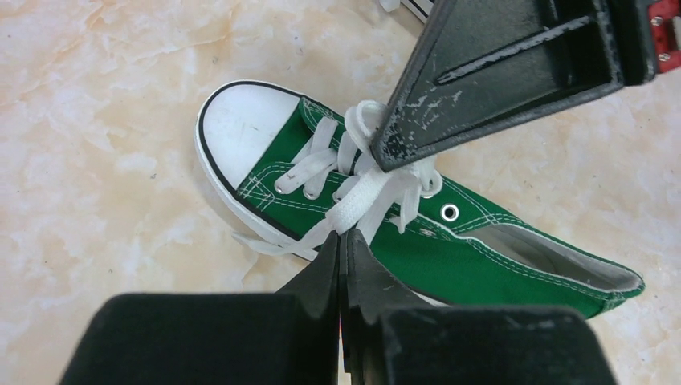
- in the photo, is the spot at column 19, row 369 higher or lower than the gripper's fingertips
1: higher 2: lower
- 2
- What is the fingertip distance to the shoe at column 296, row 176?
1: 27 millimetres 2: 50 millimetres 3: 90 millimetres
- 2
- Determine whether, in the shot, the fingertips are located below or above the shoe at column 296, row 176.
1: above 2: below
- 2
